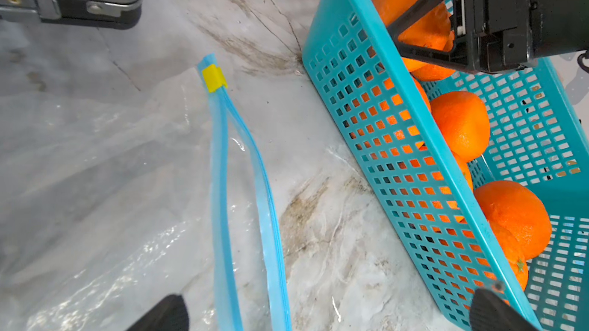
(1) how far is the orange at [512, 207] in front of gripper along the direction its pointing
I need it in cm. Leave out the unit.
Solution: 15.8
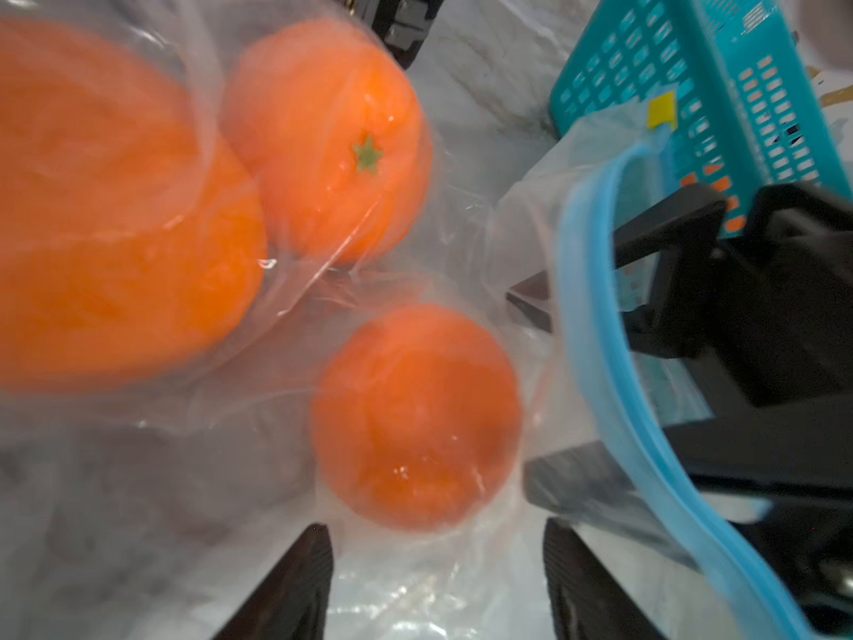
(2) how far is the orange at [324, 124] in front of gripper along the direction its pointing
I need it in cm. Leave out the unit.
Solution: 6.0
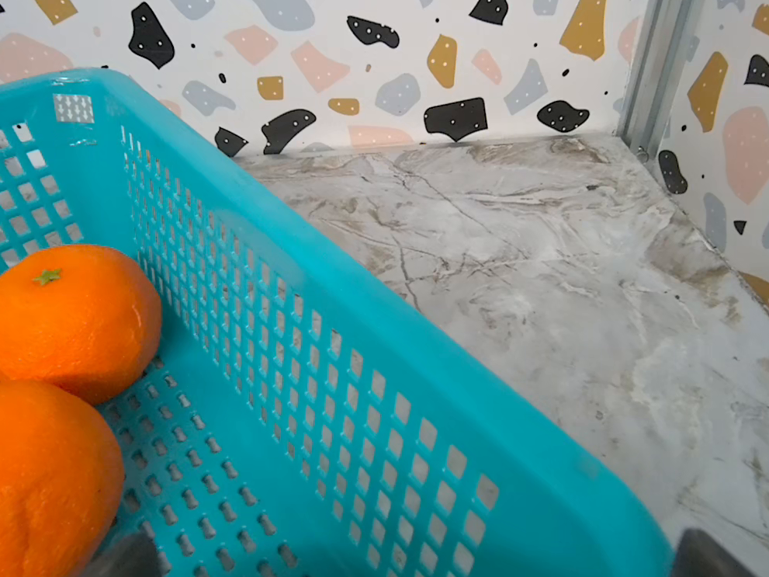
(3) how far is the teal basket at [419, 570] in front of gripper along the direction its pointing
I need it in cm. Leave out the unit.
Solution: 4.2
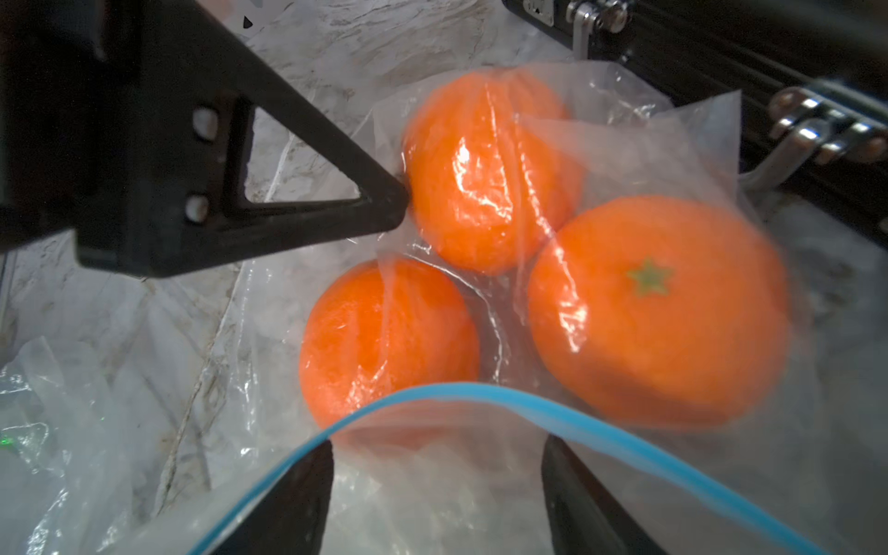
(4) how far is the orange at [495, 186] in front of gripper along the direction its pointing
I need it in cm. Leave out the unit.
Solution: 5.0
